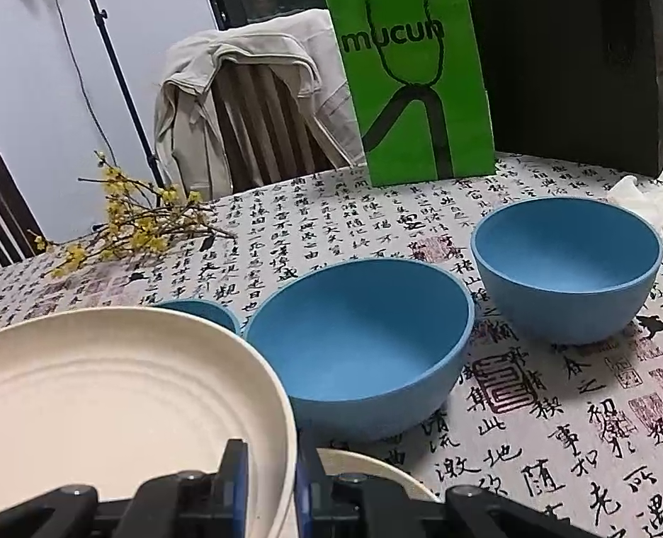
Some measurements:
Prompt: From the camera, how far is point (x=615, y=345)? Round it.
Response: 37 cm

Prompt: From the camera, how far is point (x=457, y=298)? Round it.
Response: 35 cm

Prompt: From the camera, how far is point (x=535, y=118)? Round it.
Response: 69 cm

Prompt: From the camera, how far is point (x=72, y=126)? Round it.
Response: 177 cm

Prompt: From the camera, how far is point (x=153, y=429)? Round it.
Response: 18 cm

